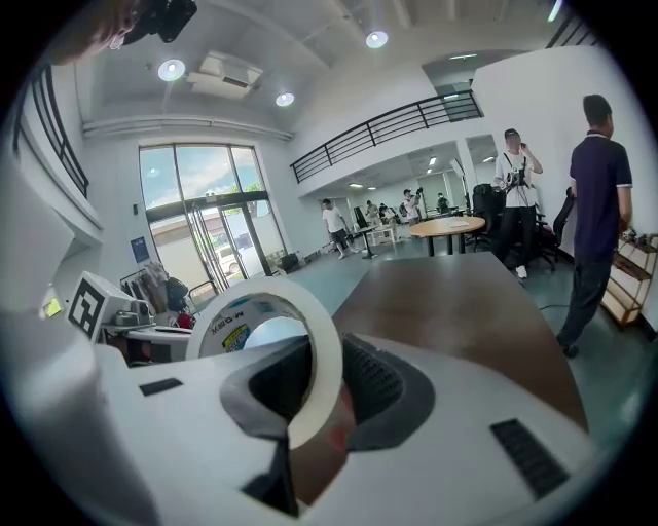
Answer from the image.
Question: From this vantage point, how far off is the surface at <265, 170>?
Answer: 3.83m

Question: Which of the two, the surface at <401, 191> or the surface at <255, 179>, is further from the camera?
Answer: The surface at <401, 191>

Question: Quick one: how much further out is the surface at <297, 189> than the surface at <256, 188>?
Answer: 0.87m

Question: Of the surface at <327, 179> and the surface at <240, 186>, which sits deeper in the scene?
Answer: The surface at <327, 179>

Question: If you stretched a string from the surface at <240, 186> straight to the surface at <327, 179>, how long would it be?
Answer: 2.39m

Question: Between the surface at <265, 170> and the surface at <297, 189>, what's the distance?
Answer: 1.23m

